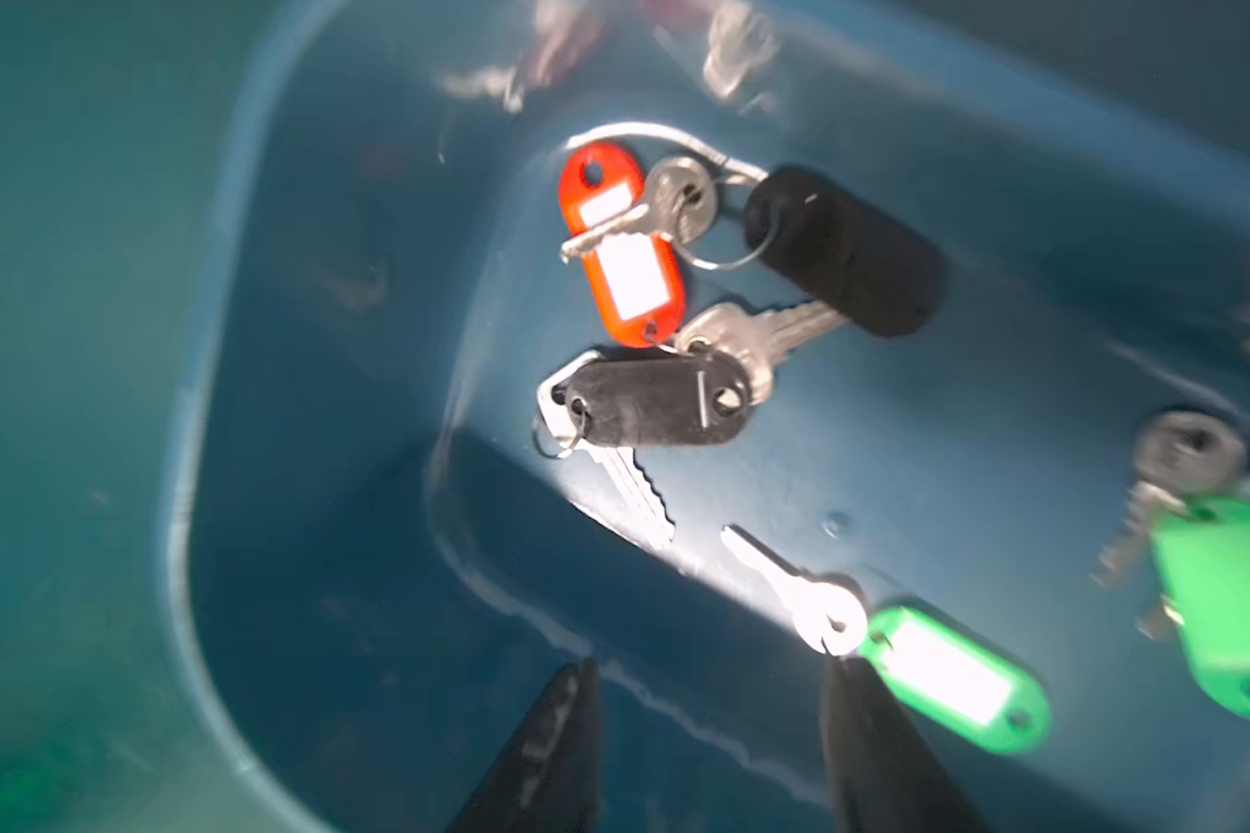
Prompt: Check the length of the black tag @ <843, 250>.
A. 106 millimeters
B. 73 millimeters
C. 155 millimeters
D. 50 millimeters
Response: D

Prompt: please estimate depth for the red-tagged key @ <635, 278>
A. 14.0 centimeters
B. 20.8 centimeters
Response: A

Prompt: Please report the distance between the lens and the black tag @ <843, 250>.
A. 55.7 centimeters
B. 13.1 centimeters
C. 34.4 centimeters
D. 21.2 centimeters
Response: B

